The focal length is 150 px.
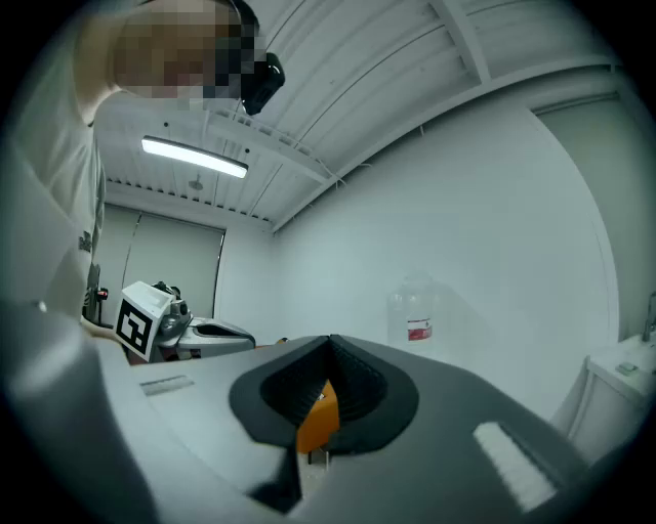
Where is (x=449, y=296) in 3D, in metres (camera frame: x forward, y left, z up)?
(0.881, -0.785, -0.246)

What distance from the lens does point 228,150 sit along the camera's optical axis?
1459 mm

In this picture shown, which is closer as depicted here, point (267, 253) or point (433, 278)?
point (433, 278)

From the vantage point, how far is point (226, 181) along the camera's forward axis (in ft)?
6.452

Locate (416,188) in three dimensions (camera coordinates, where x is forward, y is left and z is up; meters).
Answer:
(1.190, -0.739, 0.616)

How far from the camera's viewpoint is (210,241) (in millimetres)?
2634

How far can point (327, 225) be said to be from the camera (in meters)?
2.039

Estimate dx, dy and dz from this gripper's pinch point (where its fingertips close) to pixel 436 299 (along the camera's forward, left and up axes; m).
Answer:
(0.838, -0.730, -0.224)

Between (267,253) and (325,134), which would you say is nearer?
(325,134)

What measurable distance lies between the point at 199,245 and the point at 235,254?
769 millimetres

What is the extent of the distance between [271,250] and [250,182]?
4.872 feet

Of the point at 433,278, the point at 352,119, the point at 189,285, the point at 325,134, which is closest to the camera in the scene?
the point at 433,278

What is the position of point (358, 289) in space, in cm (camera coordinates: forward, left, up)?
(149.1, -26.0, -29.1)

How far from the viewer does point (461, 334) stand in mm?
763

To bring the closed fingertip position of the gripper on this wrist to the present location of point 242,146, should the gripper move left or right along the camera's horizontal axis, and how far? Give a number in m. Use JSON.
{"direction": "left", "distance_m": 1.040}

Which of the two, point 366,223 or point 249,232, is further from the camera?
point 249,232

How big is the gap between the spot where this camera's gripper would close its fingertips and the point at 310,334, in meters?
2.047

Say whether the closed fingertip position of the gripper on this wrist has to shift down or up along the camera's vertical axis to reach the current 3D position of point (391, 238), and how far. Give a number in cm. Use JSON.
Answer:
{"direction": "up", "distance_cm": 23.4}

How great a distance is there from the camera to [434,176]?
1.072 m

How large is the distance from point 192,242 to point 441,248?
3.760 meters

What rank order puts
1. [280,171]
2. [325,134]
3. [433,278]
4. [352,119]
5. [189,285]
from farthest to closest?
[189,285] > [280,171] > [325,134] > [352,119] > [433,278]

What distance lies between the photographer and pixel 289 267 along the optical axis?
2.621 meters

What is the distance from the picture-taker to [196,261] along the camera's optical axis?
95.14 inches

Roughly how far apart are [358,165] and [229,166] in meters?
1.506

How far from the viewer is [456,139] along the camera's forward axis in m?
0.916

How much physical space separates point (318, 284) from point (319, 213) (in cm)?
103.4

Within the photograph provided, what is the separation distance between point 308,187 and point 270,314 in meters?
2.444
